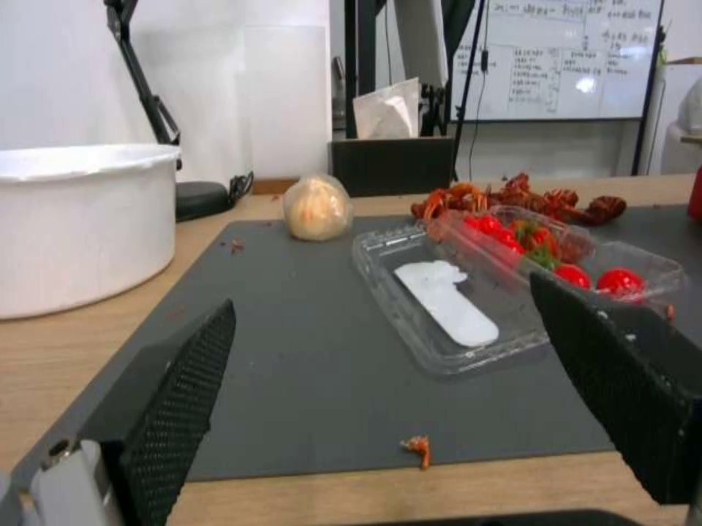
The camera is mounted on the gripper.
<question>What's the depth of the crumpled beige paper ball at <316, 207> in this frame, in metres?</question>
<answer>Depth: 0.431 m.</answer>
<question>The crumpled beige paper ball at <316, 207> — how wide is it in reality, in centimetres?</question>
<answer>Something like 8.8 cm.</answer>
